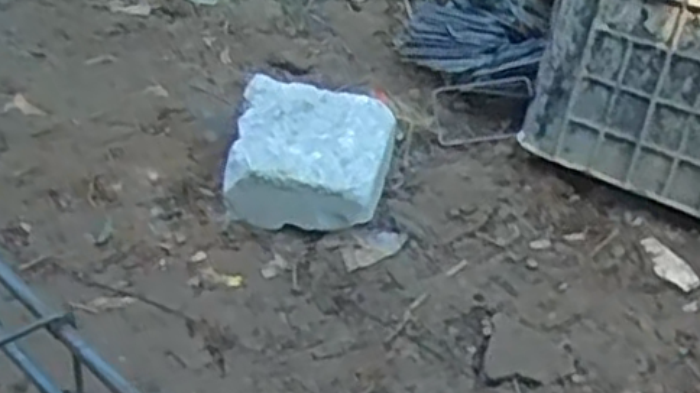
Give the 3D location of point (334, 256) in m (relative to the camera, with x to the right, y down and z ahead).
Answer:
(-0.018, 0.070, 1.119)

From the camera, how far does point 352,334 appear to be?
1004 mm

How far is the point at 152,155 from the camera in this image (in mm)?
1250

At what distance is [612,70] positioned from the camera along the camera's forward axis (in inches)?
46.62

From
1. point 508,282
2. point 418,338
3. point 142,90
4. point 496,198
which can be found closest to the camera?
point 418,338

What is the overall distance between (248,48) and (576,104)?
23.01 inches

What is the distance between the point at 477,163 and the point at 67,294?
575mm

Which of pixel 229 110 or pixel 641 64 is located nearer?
pixel 641 64

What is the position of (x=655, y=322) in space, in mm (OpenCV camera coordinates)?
(337, 139, 1074)

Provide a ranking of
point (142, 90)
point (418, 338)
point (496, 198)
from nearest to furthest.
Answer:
1. point (418, 338)
2. point (496, 198)
3. point (142, 90)

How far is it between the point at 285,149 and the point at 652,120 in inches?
17.75

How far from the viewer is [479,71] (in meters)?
1.458

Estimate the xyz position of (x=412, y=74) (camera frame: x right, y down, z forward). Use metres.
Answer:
(0.099, -0.194, 1.504)

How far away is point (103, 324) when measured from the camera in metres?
0.993

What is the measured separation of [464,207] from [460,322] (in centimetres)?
23.0

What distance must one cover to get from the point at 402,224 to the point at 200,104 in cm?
38.8

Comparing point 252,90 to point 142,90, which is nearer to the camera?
point 252,90

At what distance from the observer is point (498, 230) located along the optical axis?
46.82 inches

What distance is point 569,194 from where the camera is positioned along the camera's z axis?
126.1 cm

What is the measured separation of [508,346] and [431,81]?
594 mm

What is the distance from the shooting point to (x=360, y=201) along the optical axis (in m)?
1.122

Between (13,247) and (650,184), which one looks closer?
(13,247)

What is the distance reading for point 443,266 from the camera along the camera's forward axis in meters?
1.115
